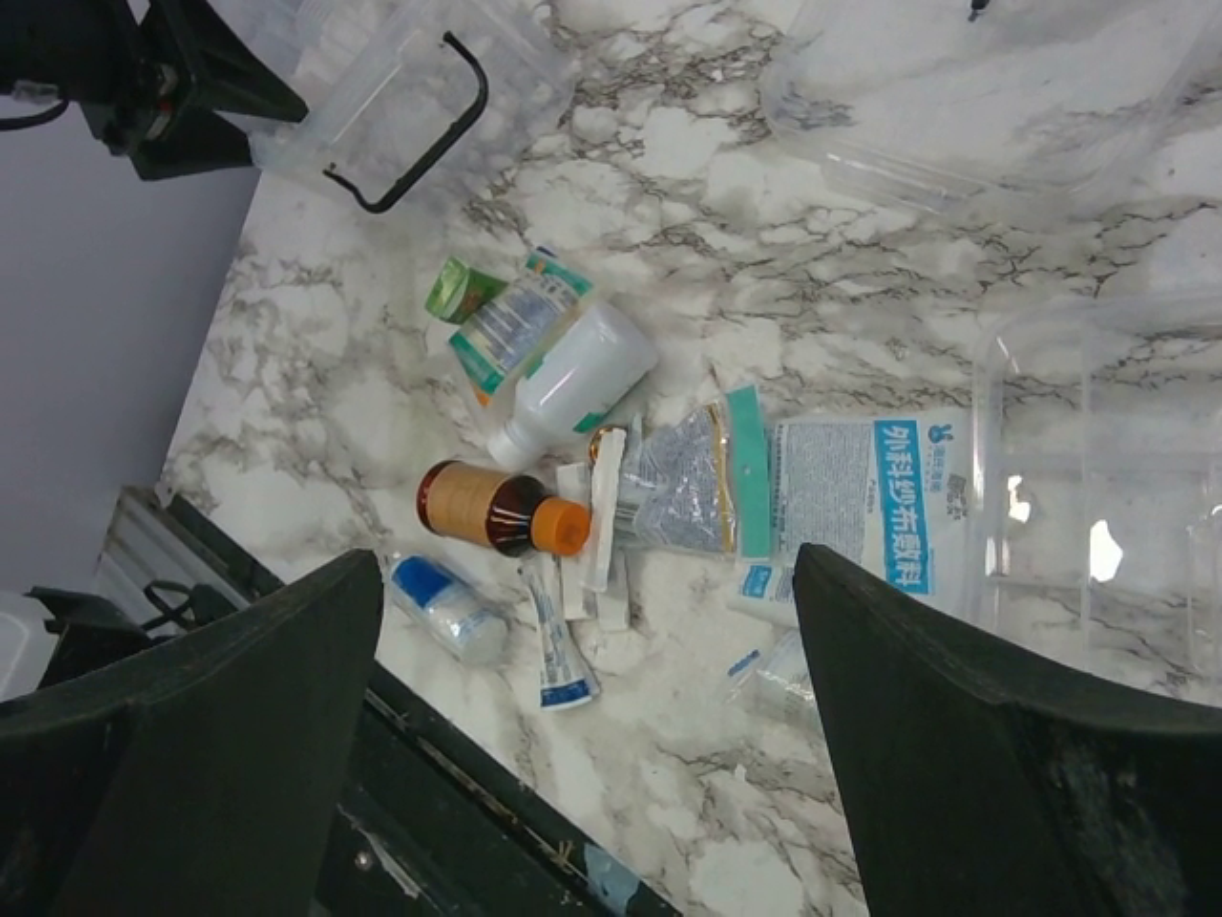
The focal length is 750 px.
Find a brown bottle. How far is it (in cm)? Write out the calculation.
Position in the image: (499, 511)
Edge pixels: (492, 546), (514, 477)
Apparent size = √((514 − 492)² + (546 − 477)²) = 72 px
Actual size ≈ 3.8 cm
Distance from the camera = focal length × actual size / apparent size = 750 × 3.8 / 72 = 39.6 cm
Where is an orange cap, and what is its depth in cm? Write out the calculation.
Position in the image: (562, 524)
Edge pixels: (534, 520), (589, 534)
Apparent size = √((589 − 534)² + (534 − 520)²) = 57 px
Actual size ≈ 3.0 cm
Distance from the camera = focal length × actual size / apparent size = 750 × 3.0 / 57 = 39.5 cm
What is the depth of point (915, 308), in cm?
32.7
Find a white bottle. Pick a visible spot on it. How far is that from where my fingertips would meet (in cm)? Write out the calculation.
Where the fingertips would meet: pixel (585, 561), depth ≈ 14.9 cm
White bottle: pixel (604, 354), depth ≈ 36.8 cm
Ahead = object depth − fingertip depth = 36.8 − 14.9 = 21.9 cm
Right of the fingertips ≈ 0.0 cm
Down from the fingertips ≈ -7.3 cm
Straight-line distance = √(ahead² + right² + down²) = √(21.9² + 0.0² + (-7.3)²) = 23.1 cm
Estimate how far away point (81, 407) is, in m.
0.683
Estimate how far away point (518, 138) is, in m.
0.491
